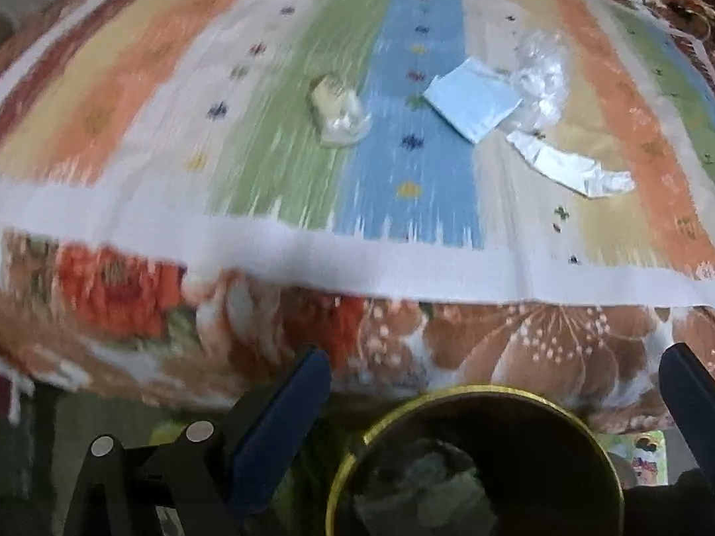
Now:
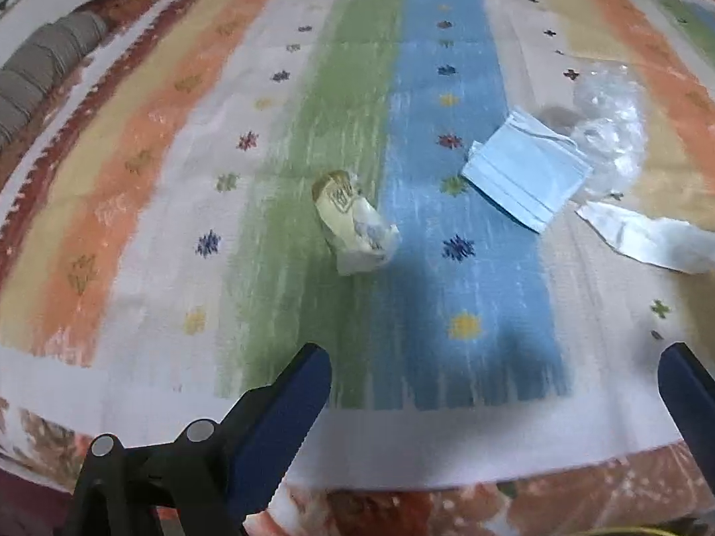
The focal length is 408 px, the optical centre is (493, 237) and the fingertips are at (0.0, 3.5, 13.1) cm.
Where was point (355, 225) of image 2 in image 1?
[341, 107]
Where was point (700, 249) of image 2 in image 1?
[602, 183]
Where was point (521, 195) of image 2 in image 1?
[465, 114]
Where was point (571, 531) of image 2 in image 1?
[475, 372]
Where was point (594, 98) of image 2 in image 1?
[530, 52]
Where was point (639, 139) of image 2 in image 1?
[561, 91]
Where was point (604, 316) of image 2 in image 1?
[516, 206]
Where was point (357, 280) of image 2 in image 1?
[333, 150]
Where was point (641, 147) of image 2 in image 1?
[562, 97]
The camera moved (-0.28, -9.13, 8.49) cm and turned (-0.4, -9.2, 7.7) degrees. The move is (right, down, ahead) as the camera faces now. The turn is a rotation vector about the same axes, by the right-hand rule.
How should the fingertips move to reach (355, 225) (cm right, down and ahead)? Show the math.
Same point in image 1: (341, 107)
Lens distortion: too large to triangulate
Depth ≈ 25.4 cm
Right of the camera ≈ -9.0 cm
Down from the camera ≈ -0.8 cm
From the fingertips = (right, down, depth) − fingertips = (-9.0, -0.8, 25.4) − (0.0, 3.5, 13.1) = (-9.0, -4.3, 12.3) cm
Between the fingers? no
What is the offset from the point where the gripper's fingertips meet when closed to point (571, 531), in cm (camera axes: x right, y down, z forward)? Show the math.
Same point in image 1: (475, 372)
Lens distortion: too large to triangulate
Depth ≈ 20.3 cm
Right of the camera ≈ 4.9 cm
Down from the camera ≈ 18.5 cm
From the fingertips = (right, down, depth) − fingertips = (4.9, 18.5, 20.3) − (0.0, 3.5, 13.1) = (4.9, 15.0, 7.2) cm
Between the fingers? no
